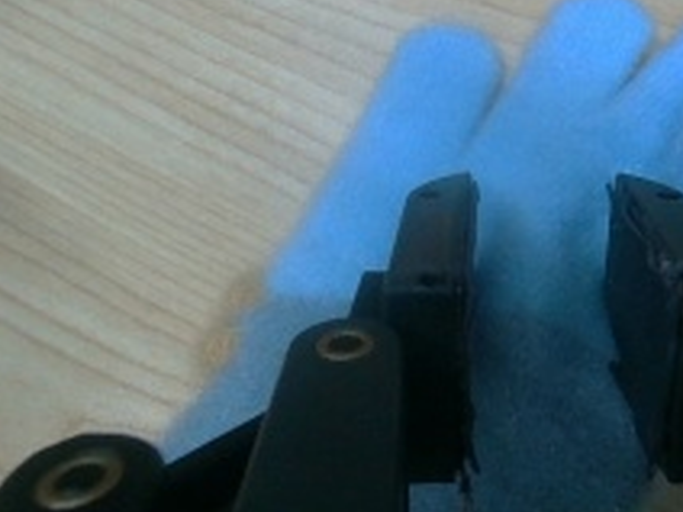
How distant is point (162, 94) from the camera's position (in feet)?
0.483

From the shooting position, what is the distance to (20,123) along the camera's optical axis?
0.152 metres

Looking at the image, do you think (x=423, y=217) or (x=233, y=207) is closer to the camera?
(x=423, y=217)

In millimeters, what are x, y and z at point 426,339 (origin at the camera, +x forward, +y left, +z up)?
(73, -9, -9)

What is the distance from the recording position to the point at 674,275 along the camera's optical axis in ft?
0.228

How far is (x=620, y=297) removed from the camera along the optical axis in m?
0.085

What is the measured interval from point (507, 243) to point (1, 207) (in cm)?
9.9

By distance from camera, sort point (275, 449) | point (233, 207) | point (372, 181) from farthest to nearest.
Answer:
point (233, 207) > point (372, 181) > point (275, 449)

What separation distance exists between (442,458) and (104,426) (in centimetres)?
6.8

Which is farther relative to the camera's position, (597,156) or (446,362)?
(597,156)

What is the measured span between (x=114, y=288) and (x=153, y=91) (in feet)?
0.137

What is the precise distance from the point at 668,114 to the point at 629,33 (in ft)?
0.064

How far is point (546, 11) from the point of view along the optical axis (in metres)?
0.133

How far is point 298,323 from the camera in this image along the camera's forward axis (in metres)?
0.103

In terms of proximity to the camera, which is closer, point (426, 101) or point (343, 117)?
point (426, 101)

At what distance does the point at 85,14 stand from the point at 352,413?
13.2 centimetres

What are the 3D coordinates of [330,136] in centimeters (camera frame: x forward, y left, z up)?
(13.4, 0.2, 2.3)

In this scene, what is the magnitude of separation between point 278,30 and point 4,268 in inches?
2.67

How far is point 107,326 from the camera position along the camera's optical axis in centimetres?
12.9

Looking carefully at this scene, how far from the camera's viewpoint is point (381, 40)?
0.140 m

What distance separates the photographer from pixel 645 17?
0.124 metres

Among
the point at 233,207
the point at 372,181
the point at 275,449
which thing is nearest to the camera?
the point at 275,449

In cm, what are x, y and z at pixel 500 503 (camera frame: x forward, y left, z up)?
(8.4, -1.9, -3.0)
